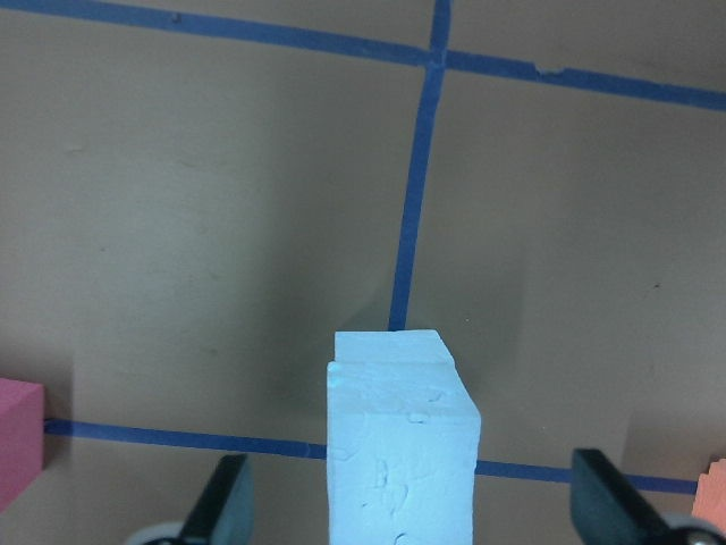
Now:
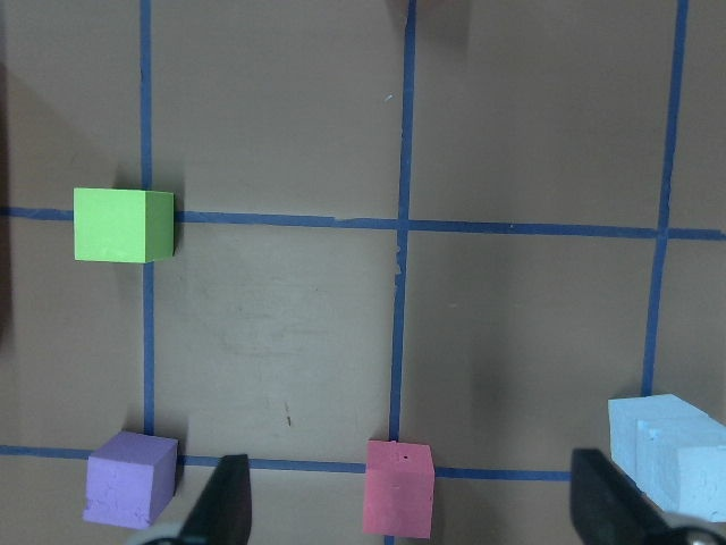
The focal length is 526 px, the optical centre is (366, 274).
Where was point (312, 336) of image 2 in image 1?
out of view
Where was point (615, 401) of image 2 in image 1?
[342, 334]
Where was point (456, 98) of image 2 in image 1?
out of view
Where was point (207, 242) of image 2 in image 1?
out of view
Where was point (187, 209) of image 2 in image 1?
out of view
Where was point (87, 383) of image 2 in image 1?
out of view
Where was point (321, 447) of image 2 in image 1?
out of view
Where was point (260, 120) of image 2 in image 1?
out of view
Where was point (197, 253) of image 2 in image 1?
out of view
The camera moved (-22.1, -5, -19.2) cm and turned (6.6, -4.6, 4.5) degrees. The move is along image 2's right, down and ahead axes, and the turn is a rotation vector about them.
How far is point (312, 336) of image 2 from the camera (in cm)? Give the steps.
Same point in image 1: out of view, so can't triangulate
Depth: about 50.5 cm
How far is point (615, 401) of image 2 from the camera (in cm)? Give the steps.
Same point in image 1: (342, 334)
Lens distortion: small
With the camera's turn undone = (342, 334) rotated by (-6.6, 4.6, -4.5) degrees = (391, 397)
Shift in x = 391 - 615 = -224 px
Pixels from centre = 391 - 366 = 25 px
Depth = (focal length * move right - pixels from centre * move ahead) / shift = (526 * (-22.1) - 25 * (-19.2)) / (-224) = (-11624.6 - (-480)) / (-224) = -11144.6 / (-224) = 49.8 cm
